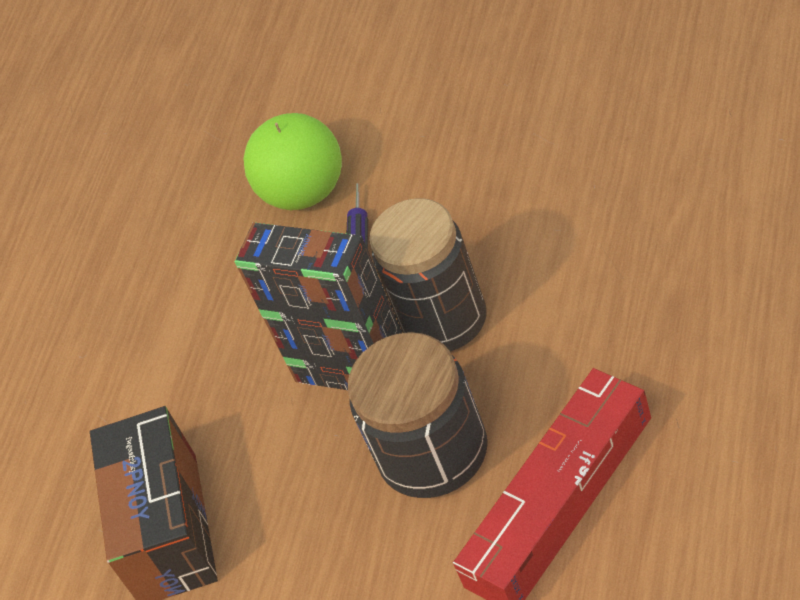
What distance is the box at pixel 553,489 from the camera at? 1.34 metres
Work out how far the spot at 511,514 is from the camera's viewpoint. 1.34 metres
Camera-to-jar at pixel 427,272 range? 1.41 metres
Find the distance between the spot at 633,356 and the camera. 1.44 metres
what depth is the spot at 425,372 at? 1.35 metres
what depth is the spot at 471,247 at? 1.55 metres
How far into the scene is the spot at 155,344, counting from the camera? 1.57 metres
